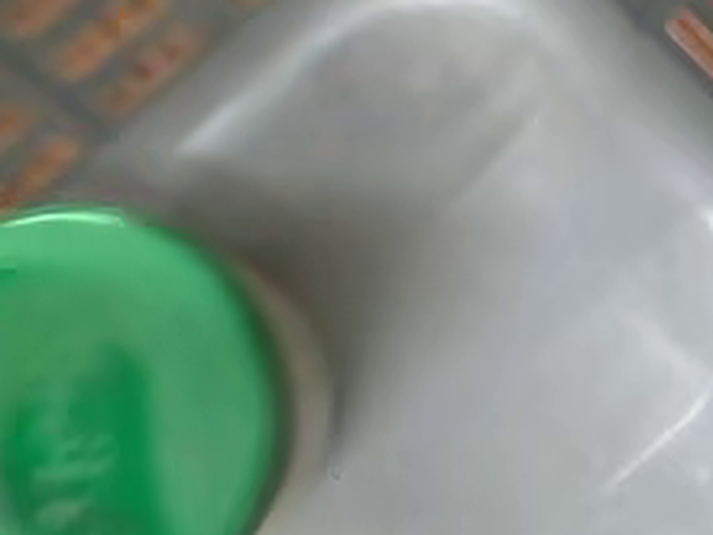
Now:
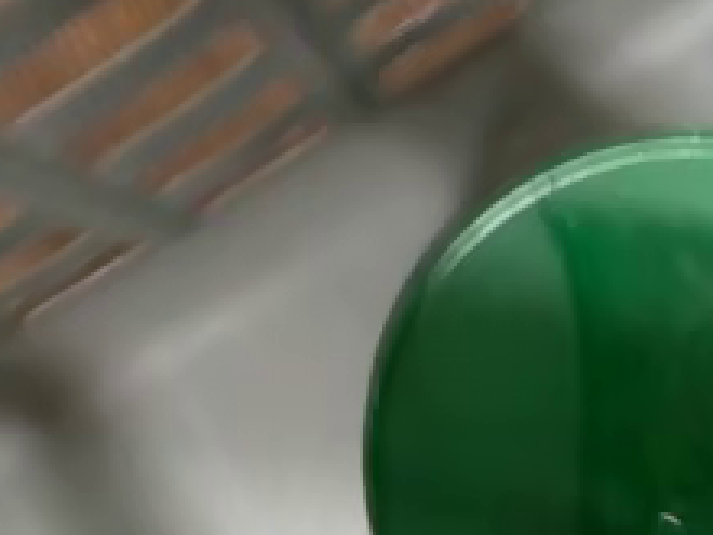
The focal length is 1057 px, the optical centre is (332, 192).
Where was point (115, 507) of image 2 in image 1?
out of view
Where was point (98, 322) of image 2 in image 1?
out of view
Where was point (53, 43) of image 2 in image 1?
out of view
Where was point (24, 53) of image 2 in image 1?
out of view
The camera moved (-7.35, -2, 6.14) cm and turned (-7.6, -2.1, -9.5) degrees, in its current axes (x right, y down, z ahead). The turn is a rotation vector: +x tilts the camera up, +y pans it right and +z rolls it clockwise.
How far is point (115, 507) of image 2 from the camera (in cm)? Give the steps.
In image 1: out of view, so can't triangulate
Estimated depth: about 19.3 cm
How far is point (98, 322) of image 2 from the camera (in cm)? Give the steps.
In image 1: out of view, so can't triangulate
Estimated depth: about 18.7 cm
